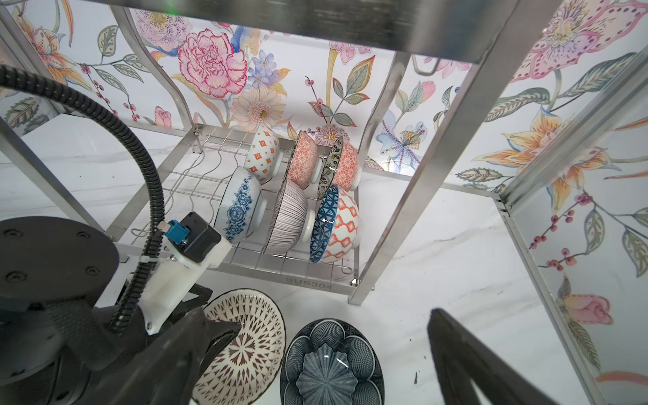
Along the hand's own axes, what displacement gets it to the dish rack near (420, 176)?
8.4 cm right / 1.9 cm up / 10.0 cm forward
How far is the rack leg near (361, 294) from the end of the gripper fingers?
25.8 cm
